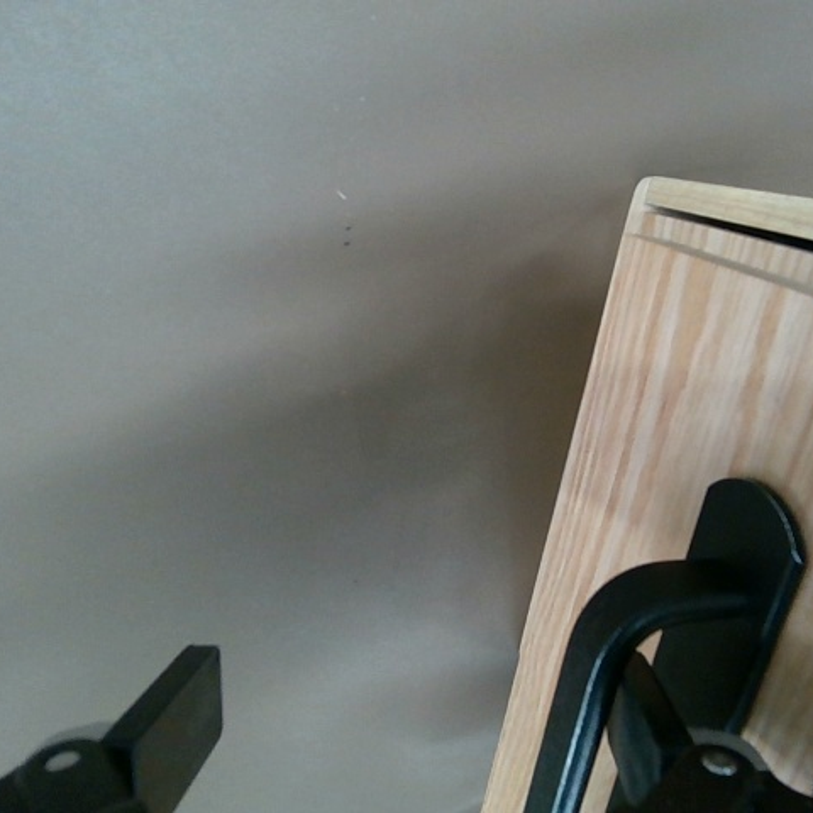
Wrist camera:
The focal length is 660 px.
the handle at x=622, y=629 side relative to gripper (left/right) = right
